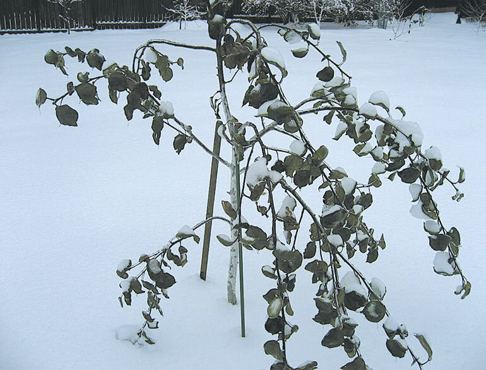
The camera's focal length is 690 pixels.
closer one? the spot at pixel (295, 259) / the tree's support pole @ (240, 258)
The nearer one is the spot at pixel (295, 259).

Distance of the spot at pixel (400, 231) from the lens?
I'd estimate 17.6 ft.

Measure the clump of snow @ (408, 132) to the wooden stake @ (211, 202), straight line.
That's roughly 4.9 ft.

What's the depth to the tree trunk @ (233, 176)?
The tree trunk @ (233, 176) sits about 13.2 ft away.

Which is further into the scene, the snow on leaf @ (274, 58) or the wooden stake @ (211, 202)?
The wooden stake, by depth.

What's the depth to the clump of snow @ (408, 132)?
Roughly 10.8 ft from the viewpoint.

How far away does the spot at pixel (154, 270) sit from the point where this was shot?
I'd estimate 11.4 ft.

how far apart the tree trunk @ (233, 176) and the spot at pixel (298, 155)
3.3 ft

